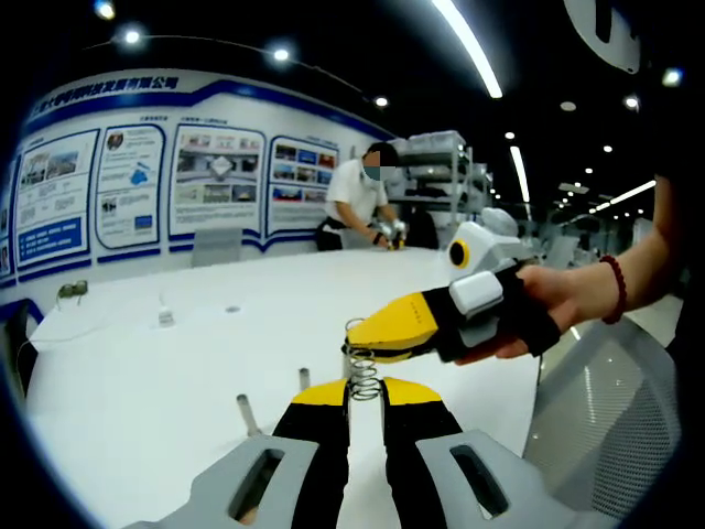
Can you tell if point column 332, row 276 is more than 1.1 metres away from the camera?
no
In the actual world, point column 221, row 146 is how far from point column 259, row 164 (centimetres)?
Around 45.9 centimetres, point to point.
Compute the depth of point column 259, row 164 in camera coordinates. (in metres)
Roughly 2.043 metres.
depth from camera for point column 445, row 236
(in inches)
Roughly 93.3 inches from the viewpoint.
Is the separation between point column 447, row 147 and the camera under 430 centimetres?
yes
